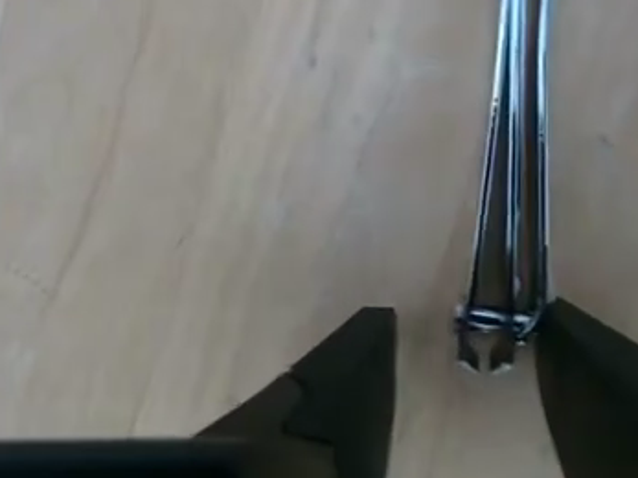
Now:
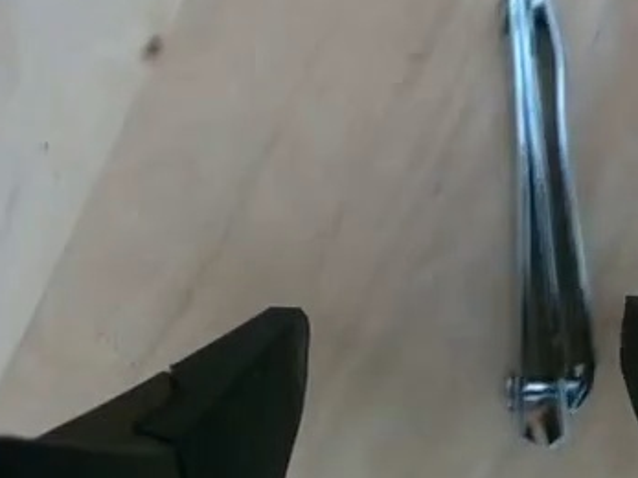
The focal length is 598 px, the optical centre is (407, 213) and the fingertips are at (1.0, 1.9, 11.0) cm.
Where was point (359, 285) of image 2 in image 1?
[250, 180]
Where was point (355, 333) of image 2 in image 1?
[254, 230]
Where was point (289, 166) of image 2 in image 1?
[162, 66]
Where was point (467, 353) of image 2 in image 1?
[371, 239]
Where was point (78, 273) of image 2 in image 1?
out of view
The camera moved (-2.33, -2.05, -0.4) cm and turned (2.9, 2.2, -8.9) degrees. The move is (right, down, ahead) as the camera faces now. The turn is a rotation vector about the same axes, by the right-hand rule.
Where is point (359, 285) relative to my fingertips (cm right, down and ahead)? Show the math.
In image 1: (250, 180)
Lens distortion: small
With the camera's turn undone = (250, 180) rotated by (-2.9, -2.2, 8.9) degrees = (230, 184)
Shift in x = 230 - 359 = -129 px
Pixels from centre = 230 - 407 = -177 px
Depth = (focal length × move right - pixels from centre × move ahead) / shift = (598 × (-2.33) - (-177) × (-0.4)) / (-129) = (-1393.34 - 70.8) / (-129) = -1464.14 / (-129) = 11.3 cm
Right of the camera = (x - centre x) × depth / focal length = (359 - 407) × 11.3 / 598 = -0.9 cm
Down from the camera = (y - centre y) × depth / focal length = (285 - 213) × 11.3 / 598 = 1.4 cm
Offset = (right, down, depth) - fingertips = (-0.9, 1.4, 11.3) - (1.0, 1.9, 11.0) = (-1.9, -0.5, 0.3) cm
Between the fingers? maybe
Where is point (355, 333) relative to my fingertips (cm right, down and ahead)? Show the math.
In image 1: (254, 230)
Lens distortion: small
With the camera's turn undone = (254, 230) rotated by (-2.9, -2.2, 8.9) degrees = (226, 235)
Shift in x = 226 - 355 = -129 px
Pixels from centre = 226 - 407 = -181 px
Depth = (focal length × move right - pixels from centre × move ahead) / shift = (598 × (-2.33) - (-181) × (-0.4)) / (-129) = (-1393.34 - 72.4) / (-129) = -1465.74 / (-129) = 11.4 cm
Right of the camera = (x - centre x) × depth / focal length = (355 - 407) × 11.4 / 598 = -1.0 cm
Down from the camera = (y - centre y) × depth / focal length = (333 - 213) × 11.4 / 598 = 2.3 cm
Offset = (right, down, depth) - fingertips = (-1.0, 2.3, 11.4) - (1.0, 1.9, 11.0) = (-2.0, 0.4, 0.4) cm
Between the fingers? yes
